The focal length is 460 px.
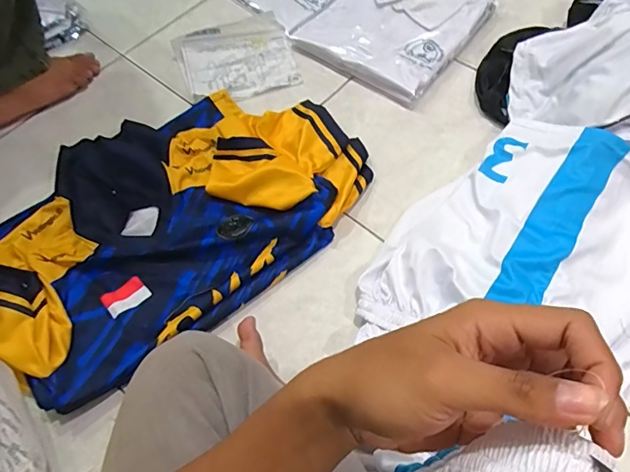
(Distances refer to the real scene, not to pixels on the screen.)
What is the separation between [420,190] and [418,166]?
0.045 meters

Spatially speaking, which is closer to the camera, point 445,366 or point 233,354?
point 445,366

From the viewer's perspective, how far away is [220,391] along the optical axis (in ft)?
1.339

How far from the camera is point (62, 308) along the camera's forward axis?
62.7cm

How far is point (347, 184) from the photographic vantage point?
0.704 meters

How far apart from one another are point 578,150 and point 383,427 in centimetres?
61.6

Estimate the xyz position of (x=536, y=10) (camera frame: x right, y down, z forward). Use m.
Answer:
(0.442, -0.449, 0.894)

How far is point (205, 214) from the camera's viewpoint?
69.2 cm

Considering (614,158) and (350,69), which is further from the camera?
(350,69)

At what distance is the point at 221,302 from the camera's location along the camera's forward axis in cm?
64.0

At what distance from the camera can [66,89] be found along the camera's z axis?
0.822m

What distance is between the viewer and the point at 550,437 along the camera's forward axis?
0.634 ft

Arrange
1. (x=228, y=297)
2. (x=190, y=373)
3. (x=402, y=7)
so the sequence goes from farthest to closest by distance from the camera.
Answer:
(x=402, y=7), (x=228, y=297), (x=190, y=373)

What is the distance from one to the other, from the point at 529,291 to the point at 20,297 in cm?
65.8

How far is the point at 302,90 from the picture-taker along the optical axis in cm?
83.4

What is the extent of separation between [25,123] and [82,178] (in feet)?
0.698

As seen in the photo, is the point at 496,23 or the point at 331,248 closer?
the point at 331,248

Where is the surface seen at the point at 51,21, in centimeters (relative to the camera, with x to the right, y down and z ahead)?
(-45.7, -37.5, 83.8)

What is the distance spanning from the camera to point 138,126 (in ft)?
2.509

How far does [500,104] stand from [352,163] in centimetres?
28.7

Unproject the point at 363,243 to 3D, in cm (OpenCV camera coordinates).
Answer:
(7.5, 1.2, 69.2)

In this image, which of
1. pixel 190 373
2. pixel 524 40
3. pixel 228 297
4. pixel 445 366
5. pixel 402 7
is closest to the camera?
pixel 445 366

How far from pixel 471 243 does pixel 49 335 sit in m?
0.572
